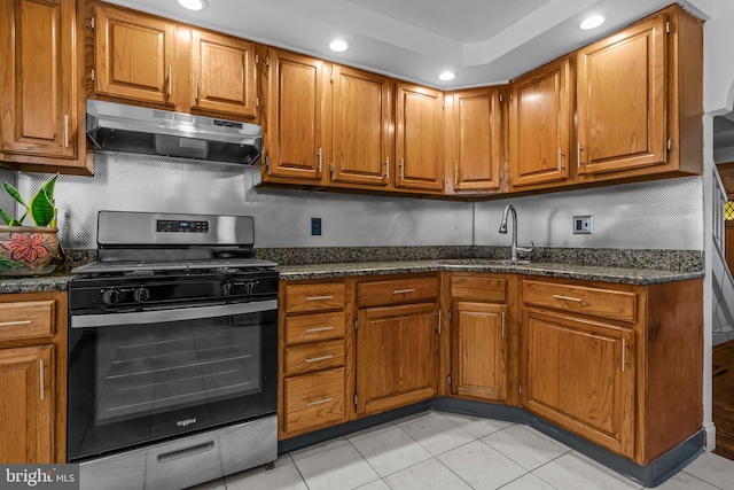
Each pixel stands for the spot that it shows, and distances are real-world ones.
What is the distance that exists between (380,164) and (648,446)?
2016mm

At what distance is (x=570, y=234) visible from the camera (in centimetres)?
248

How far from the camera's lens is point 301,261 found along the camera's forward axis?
246 cm

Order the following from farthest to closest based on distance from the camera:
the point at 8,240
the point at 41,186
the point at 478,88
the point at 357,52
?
1. the point at 478,88
2. the point at 357,52
3. the point at 41,186
4. the point at 8,240

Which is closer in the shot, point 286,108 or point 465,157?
point 286,108

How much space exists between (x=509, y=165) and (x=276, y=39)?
1.72 meters

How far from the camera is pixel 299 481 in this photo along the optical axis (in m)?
1.66

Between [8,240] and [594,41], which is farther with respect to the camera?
[594,41]

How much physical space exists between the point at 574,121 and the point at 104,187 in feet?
8.97

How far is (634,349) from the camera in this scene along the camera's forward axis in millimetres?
1613

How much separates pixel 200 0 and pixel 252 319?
1.56 m

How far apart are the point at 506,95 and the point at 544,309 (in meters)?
1.55

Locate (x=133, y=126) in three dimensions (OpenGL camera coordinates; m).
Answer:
(-1.10, 0.56, -1.71)

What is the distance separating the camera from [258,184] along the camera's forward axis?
2.20m

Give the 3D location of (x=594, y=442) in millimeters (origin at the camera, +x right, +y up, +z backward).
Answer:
(1106, -959, -1758)

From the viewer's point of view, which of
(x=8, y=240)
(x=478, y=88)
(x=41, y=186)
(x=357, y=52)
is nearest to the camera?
(x=8, y=240)

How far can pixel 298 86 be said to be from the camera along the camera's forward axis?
2.17 metres

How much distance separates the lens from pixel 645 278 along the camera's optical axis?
61.6 inches

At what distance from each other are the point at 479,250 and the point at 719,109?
1.67 m

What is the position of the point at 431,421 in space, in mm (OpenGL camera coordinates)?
(395, -1076, -2203)

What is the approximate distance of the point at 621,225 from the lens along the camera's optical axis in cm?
221

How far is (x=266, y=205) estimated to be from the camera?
239 centimetres

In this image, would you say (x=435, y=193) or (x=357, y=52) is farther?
(x=435, y=193)
